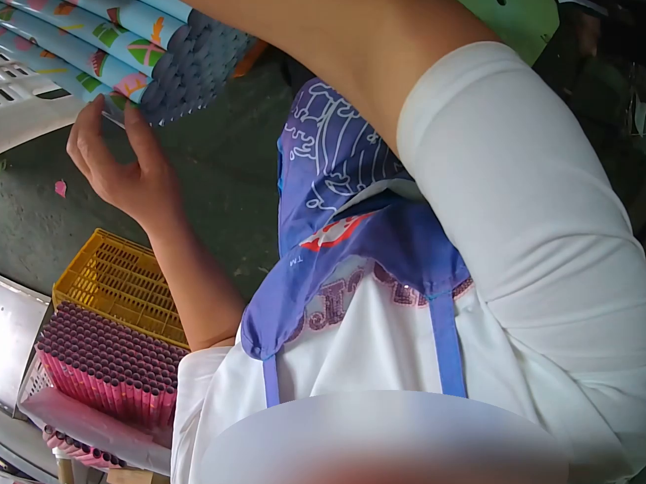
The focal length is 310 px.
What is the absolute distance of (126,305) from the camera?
95.3cm

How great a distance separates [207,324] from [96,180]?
218mm

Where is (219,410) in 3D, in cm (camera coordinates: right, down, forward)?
(-8.1, 13.7, 21.0)

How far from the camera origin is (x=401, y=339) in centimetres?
16.7

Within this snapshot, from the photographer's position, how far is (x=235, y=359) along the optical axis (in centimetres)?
23.4

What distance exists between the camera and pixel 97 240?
3.569 feet

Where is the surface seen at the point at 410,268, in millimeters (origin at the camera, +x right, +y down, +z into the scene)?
(54, 16, 183)

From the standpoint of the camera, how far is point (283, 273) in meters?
0.256

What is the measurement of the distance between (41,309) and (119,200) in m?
2.268

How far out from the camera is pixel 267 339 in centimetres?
22.4

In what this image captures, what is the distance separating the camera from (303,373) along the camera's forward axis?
20.1 cm

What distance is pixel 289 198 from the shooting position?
17.21 inches

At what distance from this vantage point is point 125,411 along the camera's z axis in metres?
0.893

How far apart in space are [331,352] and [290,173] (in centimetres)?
29.6

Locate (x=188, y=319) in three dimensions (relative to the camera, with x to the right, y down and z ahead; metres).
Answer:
(-0.168, 0.098, 0.347)

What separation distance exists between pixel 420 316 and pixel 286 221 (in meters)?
0.306
